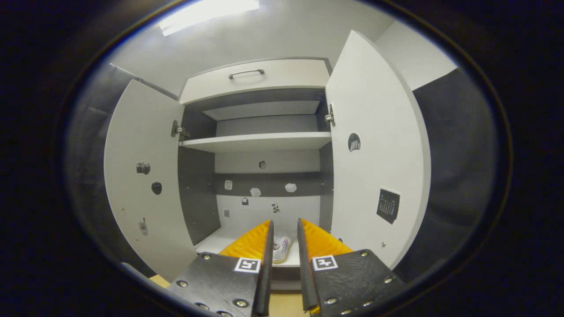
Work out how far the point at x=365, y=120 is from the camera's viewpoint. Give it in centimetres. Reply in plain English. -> The point at x=365, y=120 sits about 14.7 cm away.
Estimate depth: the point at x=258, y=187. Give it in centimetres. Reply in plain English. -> The point at x=258, y=187 sits about 59.1 cm away.
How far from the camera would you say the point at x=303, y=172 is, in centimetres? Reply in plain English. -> 58.1 cm from the camera.
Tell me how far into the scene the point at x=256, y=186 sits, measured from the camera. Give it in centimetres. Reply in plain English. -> 59.1 cm from the camera.
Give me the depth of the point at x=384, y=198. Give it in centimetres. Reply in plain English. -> It's about 11.2 cm away.
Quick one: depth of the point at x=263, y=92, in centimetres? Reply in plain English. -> Around 33.4 cm.
